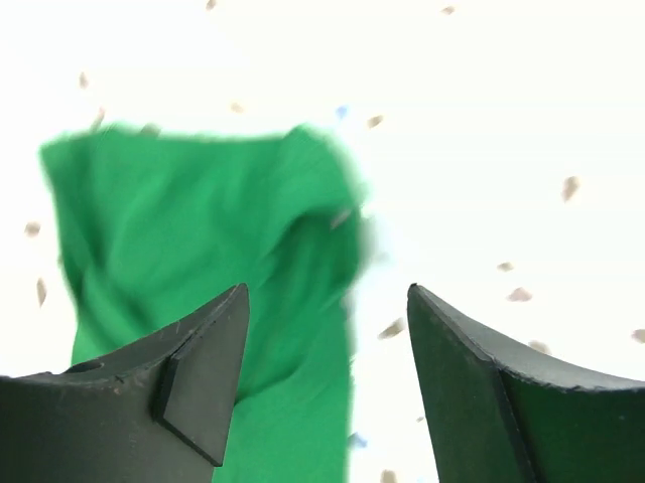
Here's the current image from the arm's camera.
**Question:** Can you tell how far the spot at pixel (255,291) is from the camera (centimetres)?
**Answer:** About 25.9 cm.

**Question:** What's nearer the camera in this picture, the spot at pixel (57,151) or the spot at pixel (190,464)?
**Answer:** The spot at pixel (190,464) is the nearer one.

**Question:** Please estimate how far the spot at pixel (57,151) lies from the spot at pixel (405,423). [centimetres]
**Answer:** Approximately 28.7 cm.

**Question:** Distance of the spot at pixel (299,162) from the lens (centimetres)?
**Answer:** I'd say 23.9 cm.

